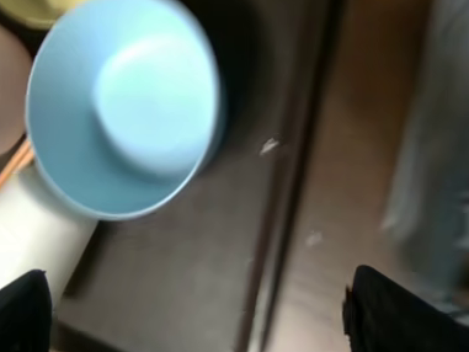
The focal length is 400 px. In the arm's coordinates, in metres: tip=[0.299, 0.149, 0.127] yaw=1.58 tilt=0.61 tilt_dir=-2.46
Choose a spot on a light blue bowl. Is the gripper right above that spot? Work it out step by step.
Light blue bowl: pixel (126, 96)
Going straight down, the gripper lands at: (293, 229)
Error right in the picture ≈ -0.104 m
Error up in the picture ≈ 0.080 m
Picture right, in the arm's axes = (cos(yaw), sin(yaw)) = (cos(1.58), sin(1.58)) = (-0.009, 1.000)
Picture up, in the arm's axes = (-sin(yaw), cos(yaw)) = (-1.000, -0.009)
Move = error right * picture right + error up * picture up = -0.104 * (-0.009, 1.000) + 0.080 * (-1.000, -0.009) = (-0.079, -0.105) m
New position = tip + move = (0.299, 0.149) + (-0.079, -0.105) = (0.220, 0.044) m
Length of the move = sqrt((-0.079)^2 + (-0.105)^2) = 0.131 m
Lined up (within 0.02 m)? 0.131 >= 0.02, so no
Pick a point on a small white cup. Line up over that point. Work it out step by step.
Small white cup: pixel (27, 234)
Going straight down, the gripper lands at: (293, 229)
Error right in the picture ≈ -0.137 m
Error up in the picture ≈ -0.005 m
Picture right, in the arm's axes = (cos(yaw), sin(yaw)) = (cos(1.58), sin(1.58)) = (-0.009, 1.000)
Picture up, in the arm's axes = (-sin(yaw), cos(yaw)) = (-1.000, -0.009)
Move = error right * picture right + error up * picture up = -0.137 * (-0.009, 1.000) + (-0.005) * (-1.000, -0.009) = (0.006, -0.137) m
New position = tip + move = (0.299, 0.149) + (0.006, -0.137) = (0.305, 0.012) m
Length of the move = sqrt(0.006^2 + (-0.137)^2) = 0.137 m
Lined up to begin with (within 0.02 m)? 0.137 >= 0.02, so no
